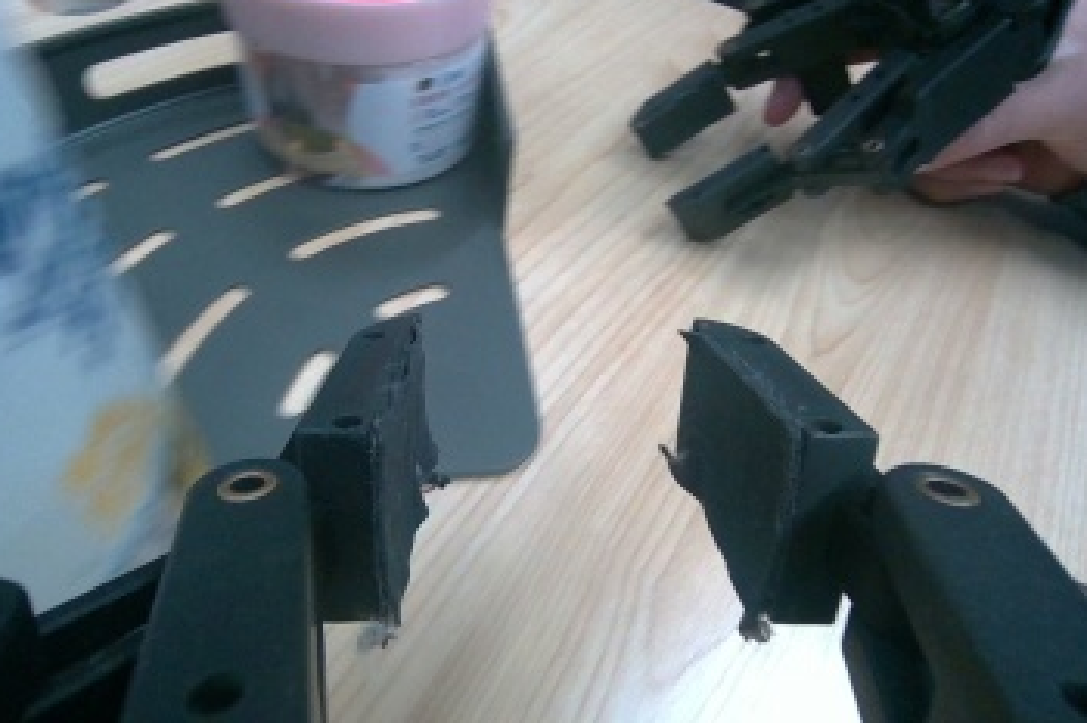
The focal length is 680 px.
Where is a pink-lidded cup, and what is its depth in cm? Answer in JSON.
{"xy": [364, 48], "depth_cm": 21.2}
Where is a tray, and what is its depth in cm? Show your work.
Location: (290, 302)
Endpoints: (123, 259), (501, 224)
Apparent size = sqrt((501 - 123)**2 + (259 - 224)**2) = 380 px
Physical size ~ 13.0 cm
Depth = focal length * physical size / apparent size = 680 * 13.0 / 380 = 23.3 cm
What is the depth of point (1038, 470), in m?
0.205
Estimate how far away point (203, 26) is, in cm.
26.8
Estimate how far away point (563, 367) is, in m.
0.213
